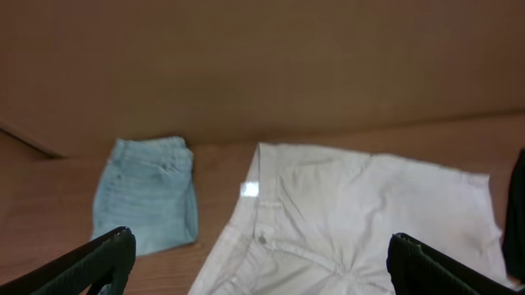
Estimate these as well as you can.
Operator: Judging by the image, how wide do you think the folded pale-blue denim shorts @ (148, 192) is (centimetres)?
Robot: Roughly 22.4 cm.
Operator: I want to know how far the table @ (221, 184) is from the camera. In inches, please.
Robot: The depth is 25.2 in.
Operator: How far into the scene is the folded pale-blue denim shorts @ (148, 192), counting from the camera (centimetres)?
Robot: 61.0 cm, roughly.
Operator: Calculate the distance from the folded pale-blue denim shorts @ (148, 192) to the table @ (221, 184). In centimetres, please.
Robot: About 16.7 cm.
